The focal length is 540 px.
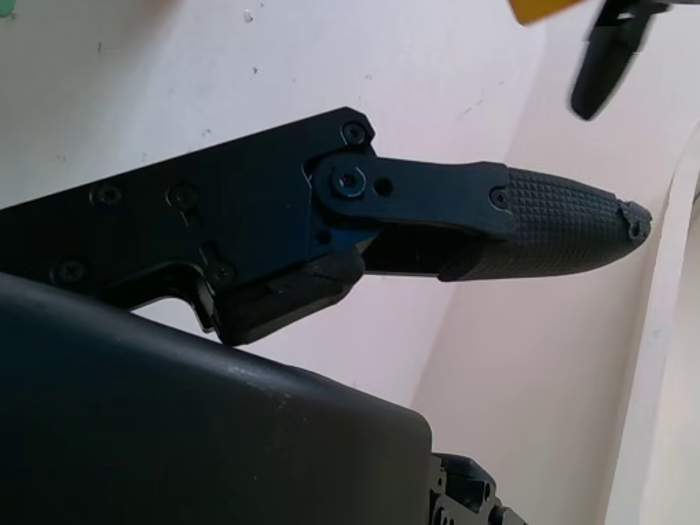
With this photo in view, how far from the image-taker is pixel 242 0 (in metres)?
0.281

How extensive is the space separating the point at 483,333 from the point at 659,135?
0.431 m

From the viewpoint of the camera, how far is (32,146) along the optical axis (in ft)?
0.665

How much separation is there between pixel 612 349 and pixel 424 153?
371mm

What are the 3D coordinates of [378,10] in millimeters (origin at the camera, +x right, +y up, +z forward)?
(22, 186, 404)

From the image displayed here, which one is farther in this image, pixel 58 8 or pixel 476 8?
pixel 476 8

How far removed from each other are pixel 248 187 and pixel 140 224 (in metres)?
0.017

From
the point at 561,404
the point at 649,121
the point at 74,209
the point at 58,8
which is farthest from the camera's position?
the point at 649,121

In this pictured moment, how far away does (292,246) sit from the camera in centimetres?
8.5

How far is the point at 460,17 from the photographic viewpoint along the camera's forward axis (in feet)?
1.812

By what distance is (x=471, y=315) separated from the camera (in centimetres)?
74.2

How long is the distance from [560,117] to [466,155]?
310 mm

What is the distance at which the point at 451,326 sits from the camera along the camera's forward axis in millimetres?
742

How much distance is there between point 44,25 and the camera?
0.199 m

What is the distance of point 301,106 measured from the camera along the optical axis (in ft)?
1.133

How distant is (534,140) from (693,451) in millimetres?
517

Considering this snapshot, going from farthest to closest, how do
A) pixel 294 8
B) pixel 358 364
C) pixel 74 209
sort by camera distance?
1. pixel 358 364
2. pixel 294 8
3. pixel 74 209

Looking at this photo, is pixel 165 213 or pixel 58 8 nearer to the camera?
pixel 165 213

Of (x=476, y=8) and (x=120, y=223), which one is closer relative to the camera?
(x=120, y=223)

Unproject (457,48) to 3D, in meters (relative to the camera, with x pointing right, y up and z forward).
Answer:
(0.113, 0.224, 0.568)

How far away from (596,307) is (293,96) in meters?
0.546

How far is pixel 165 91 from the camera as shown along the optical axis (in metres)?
0.251

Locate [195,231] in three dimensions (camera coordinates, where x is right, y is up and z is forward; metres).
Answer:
(-0.023, 0.005, 0.082)
